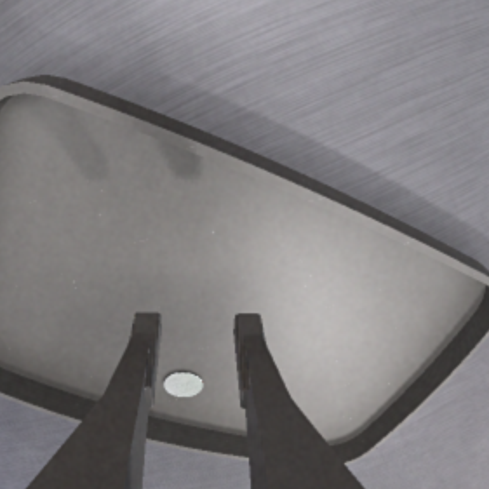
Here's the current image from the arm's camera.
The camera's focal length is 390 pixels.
### After going 2.1 centimetres forward, am I still short of the point at (329, 68)?
A) Yes
B) No
A

### How far does the arm still need to advance before the fingertips are even with the tray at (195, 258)?
A) 5 centimetres
B) 8 centimetres
A

### Determine whether the gripper is lined up with the point at (173, 329) to a tolerance of 2 centimetres.
A) No
B) Yes
A

### Report the distance the point at (409, 399) lies ahead of the fingertips along the gripper's heading.
A) 13 centimetres
B) 7 centimetres
C) 4 centimetres
C

### Looking at the image, is the coin situated on the gripper's left or right?
A) left
B) right
A

### For alignment with the point at (329, 68), how should the TCP move sideways and vertically in the tool frame?
A) right: 5 centimetres, then down: 9 centimetres
B) left: 5 centimetres, then up: 9 centimetres
C) right: 5 centimetres, then up: 9 centimetres
D) left: 5 centimetres, then down: 9 centimetres
C

### How much lateral travel brings the tool tip in line with the point at (409, 399)?
A) left: 15 centimetres
B) right: 15 centimetres
B

